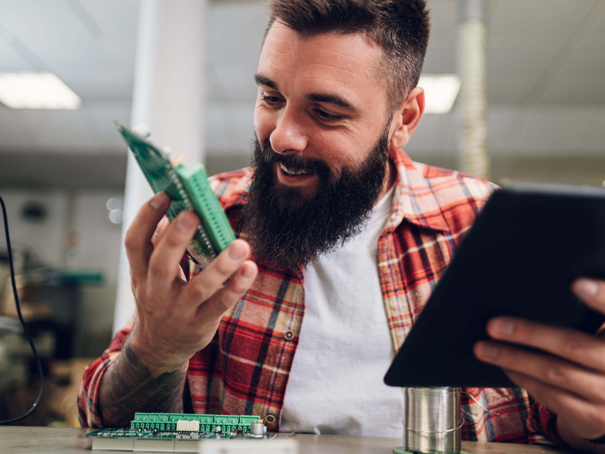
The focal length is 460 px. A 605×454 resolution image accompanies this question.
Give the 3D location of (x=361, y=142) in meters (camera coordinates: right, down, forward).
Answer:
(0.14, -0.19, 1.04)

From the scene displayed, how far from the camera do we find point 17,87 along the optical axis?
4473 millimetres

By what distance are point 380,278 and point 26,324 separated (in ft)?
2.58

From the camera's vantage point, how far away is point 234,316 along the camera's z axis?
3.34ft

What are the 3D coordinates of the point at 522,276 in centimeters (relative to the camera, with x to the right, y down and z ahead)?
(23, 5, 46)

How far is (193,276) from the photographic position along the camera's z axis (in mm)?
1021

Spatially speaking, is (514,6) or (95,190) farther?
(95,190)

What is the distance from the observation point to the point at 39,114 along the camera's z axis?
5068 mm

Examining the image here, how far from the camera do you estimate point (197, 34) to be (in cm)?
278

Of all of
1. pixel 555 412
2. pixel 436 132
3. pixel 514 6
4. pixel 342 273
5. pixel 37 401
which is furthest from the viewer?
pixel 436 132

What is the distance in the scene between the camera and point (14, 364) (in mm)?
3511

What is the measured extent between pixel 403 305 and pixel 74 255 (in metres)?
7.60

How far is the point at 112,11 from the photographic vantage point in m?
3.14

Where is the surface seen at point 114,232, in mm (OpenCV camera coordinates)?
(-3142, 95, 7674)

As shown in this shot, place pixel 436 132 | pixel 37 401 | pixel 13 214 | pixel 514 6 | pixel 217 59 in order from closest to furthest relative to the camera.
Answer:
pixel 37 401, pixel 514 6, pixel 217 59, pixel 436 132, pixel 13 214

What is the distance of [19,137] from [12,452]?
19.4 feet

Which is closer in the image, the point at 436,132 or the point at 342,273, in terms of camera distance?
the point at 342,273

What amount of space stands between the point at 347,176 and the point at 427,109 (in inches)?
150

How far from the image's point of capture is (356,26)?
979 millimetres

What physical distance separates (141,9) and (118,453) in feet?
9.19

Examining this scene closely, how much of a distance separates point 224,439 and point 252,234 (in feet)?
1.63

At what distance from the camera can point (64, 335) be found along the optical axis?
443 cm

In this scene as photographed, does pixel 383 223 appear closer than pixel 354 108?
No
